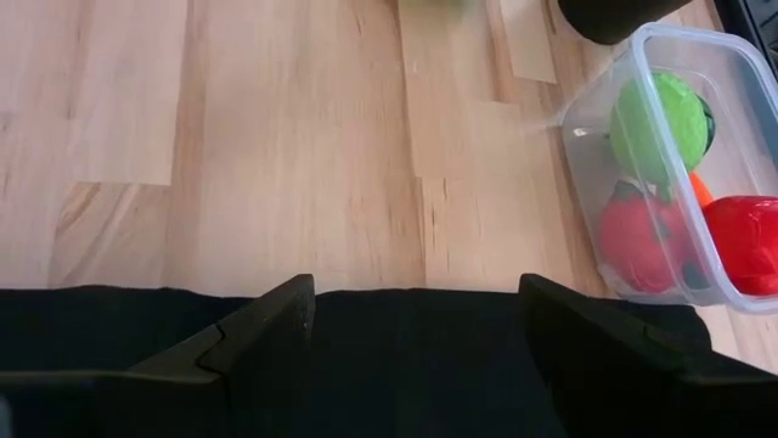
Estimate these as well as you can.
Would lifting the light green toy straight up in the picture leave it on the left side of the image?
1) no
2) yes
1
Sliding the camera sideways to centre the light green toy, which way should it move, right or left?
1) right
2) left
1
